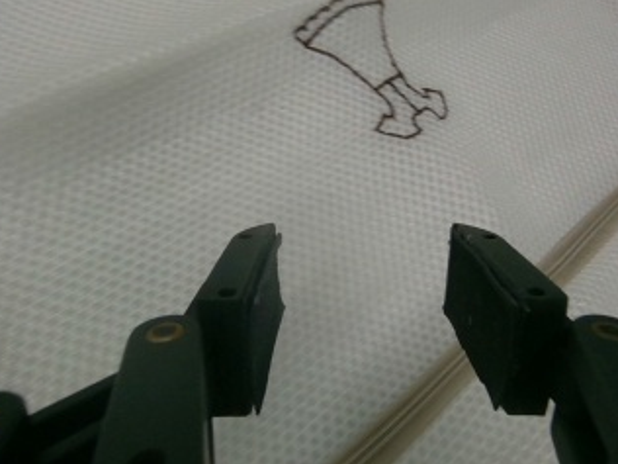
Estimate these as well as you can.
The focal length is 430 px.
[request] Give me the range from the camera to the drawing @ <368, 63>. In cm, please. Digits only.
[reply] 22.8
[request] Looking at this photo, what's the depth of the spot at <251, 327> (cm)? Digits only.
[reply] 7.6
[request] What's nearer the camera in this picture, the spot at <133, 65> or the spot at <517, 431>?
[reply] spot at <517, 431>
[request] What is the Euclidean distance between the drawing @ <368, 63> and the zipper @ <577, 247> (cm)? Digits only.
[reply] 14.6
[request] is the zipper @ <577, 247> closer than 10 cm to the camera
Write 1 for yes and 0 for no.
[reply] 0
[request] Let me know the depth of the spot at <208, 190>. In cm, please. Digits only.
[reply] 18.5
